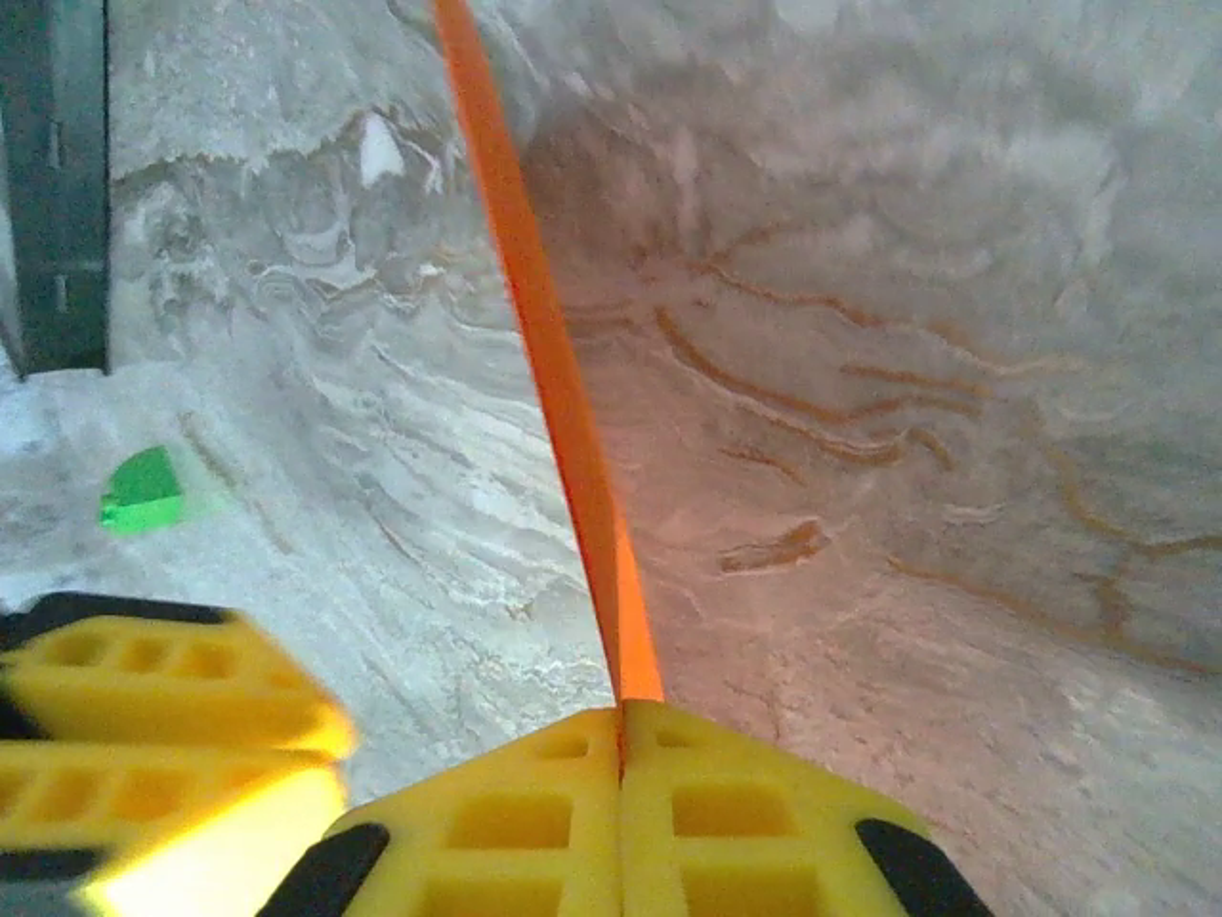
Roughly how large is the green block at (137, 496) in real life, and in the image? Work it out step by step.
Actual span ≈ 3.7 cm
Endpoints: (129, 459), (146, 530)
Apparent span = sqrt((146 - 129)^2 + (530 - 459)^2) = 73 px
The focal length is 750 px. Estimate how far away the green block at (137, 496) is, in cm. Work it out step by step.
Depth = focal length * actual span / apparent span = 750 * 3.7 / 73 = 38.0 cm
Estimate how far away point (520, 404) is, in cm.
17.7
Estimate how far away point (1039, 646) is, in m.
0.106
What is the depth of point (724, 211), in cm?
12.9
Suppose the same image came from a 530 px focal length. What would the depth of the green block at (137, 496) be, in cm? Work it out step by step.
Depth = focal length * actual span / apparent span = 530 * 3.7 / 73 = 26.9 cm
